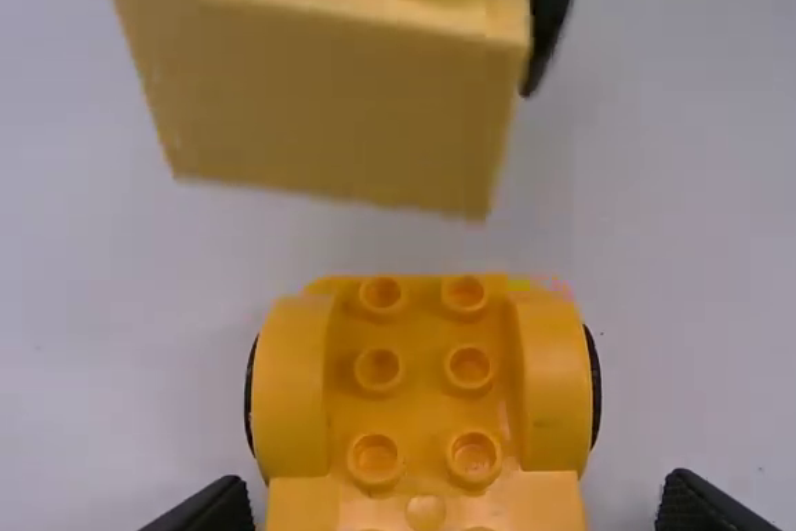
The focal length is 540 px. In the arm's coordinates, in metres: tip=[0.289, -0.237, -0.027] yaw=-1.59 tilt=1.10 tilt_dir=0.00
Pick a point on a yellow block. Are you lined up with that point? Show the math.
Yellow block: at (356, 84)
Where the gripper would land if lowered vertically: (456, 502)
Error right in the picture: about -0.005 m
Error up in the picture: about 0.010 m
Picture right, in the arm's axes = (cos(yaw), sin(yaw)) = (cos(-1.59), sin(-1.59)) = (-0.019, -1.000)
Picture up, in the arm's axes = (-sin(yaw), cos(yaw)) = (1.000, -0.019)
Move = error right * picture right + error up * picture up = -0.005 * (-0.019, -1.000) + 0.010 * (1.000, -0.019) = (0.010, 0.005) m
Target = tip + move = (0.289, -0.237) + (0.010, 0.005) = (0.299, -0.232) m
Distance to move = sqrt(0.010^2 + 0.005^2) = 0.011 m
Lined up (within 0.02 m)? 0.011 < 0.02, so yes
